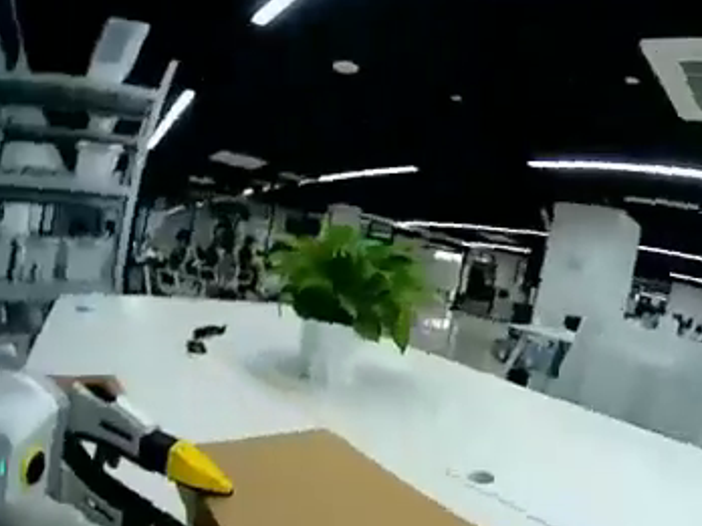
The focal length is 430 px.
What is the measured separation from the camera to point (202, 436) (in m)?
0.51

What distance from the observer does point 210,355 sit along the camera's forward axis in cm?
91.6

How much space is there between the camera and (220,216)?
17.212 ft

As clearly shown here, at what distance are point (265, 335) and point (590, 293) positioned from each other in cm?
449.4

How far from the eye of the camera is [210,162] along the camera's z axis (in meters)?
5.02

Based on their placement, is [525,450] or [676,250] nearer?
[525,450]

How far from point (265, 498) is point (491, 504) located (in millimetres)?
306

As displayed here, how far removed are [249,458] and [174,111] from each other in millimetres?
4039

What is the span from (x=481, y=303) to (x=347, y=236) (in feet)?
15.26

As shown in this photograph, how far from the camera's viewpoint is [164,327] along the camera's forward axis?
3.705 feet

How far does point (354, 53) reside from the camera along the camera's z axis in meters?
2.92

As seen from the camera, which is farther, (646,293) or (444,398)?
(646,293)

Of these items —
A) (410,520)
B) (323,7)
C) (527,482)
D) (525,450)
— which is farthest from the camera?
(323,7)

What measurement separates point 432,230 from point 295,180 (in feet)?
6.59

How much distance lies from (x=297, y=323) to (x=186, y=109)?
125.06 inches

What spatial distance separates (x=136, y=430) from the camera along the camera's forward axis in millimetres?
242

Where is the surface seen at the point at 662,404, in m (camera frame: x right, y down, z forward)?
(0.774, 0.333, 0.807)

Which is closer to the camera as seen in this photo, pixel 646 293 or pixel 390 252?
pixel 390 252

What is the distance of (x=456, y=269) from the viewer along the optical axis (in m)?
5.38

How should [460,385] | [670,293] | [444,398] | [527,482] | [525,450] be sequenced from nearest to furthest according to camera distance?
[527,482]
[525,450]
[444,398]
[460,385]
[670,293]

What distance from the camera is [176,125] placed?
4.07m

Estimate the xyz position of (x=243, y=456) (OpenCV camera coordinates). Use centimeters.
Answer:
(-9.2, 14.4, 30.1)

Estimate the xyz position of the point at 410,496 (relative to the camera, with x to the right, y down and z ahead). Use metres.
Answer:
(0.037, 0.168, 0.271)
